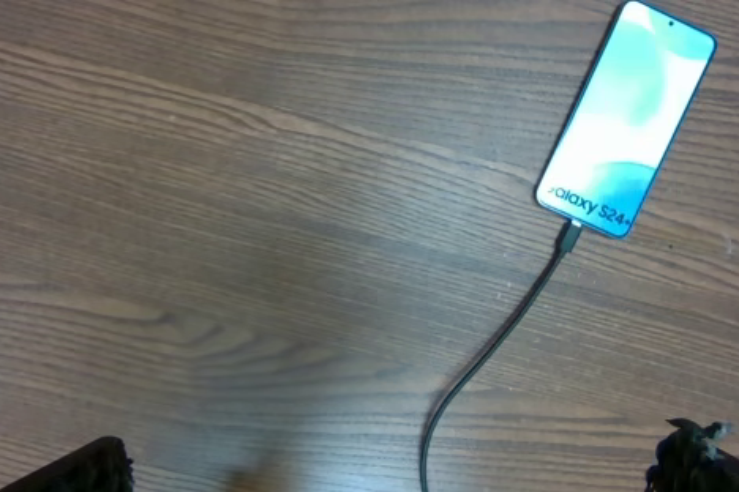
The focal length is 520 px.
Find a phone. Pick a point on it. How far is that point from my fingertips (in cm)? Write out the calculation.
Where the fingertips would meet: at (373, 466), depth ≈ 9.5 cm
Phone: at (656, 55), depth ≈ 36.1 cm
Forward = object depth - fingertip depth = 36.1 - 9.5 = 26.6 cm
Right of the fingertips ≈ 19.8 cm
Down from the fingertips ≈ -19.7 cm
Straight-line distance = √(forward² + right² + down²) = √(26.6² + 19.8² + (-19.7)²) = 38.6 cm
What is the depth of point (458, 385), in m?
0.389
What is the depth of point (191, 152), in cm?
36.6
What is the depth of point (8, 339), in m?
0.377
